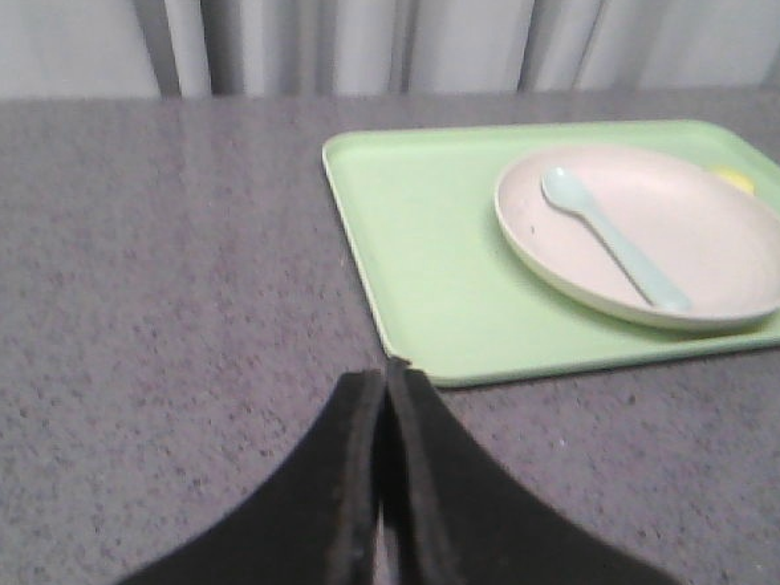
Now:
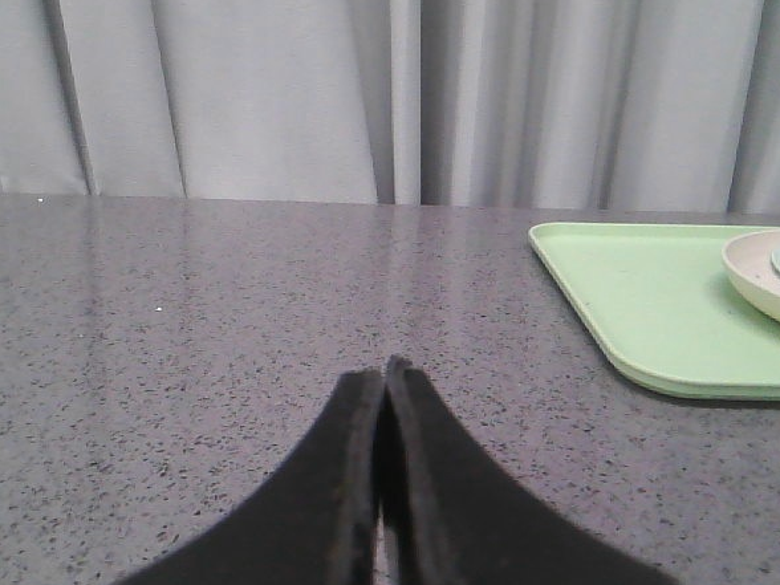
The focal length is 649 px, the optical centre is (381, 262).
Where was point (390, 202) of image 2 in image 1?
[174, 91]
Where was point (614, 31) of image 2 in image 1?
out of view
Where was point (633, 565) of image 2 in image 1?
on the gripper
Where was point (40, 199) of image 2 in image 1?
out of view
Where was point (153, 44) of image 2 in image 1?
out of view
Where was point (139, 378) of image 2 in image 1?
out of view
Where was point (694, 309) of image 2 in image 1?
[468, 253]
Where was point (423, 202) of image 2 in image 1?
[214, 86]
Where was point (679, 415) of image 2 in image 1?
hidden
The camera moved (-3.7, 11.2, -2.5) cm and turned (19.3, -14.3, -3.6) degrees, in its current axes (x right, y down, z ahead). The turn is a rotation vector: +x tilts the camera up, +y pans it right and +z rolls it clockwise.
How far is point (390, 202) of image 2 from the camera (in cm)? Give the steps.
Match in image 1: (174, 91)
Lens distortion: small
Without the rotation = (174, 91) rotated by (-19.3, 14.3, 3.6) degrees = (351, 310)
Disparity in y = 310 - 202 = 108 px
Pixels from centre = 310 - 262 = 48 px
Depth = (focal length × move down - pixels from centre × move ahead) / disparity = (649 × 11.2 - 48 × (-2.5)) / 108 = (7268.8 - (-120)) / 108 = 7388.8 / 108 = 68.4 cm
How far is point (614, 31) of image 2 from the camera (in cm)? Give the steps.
Match in image 1: out of view, so can't triangulate
Depth ≈ 62.5 cm
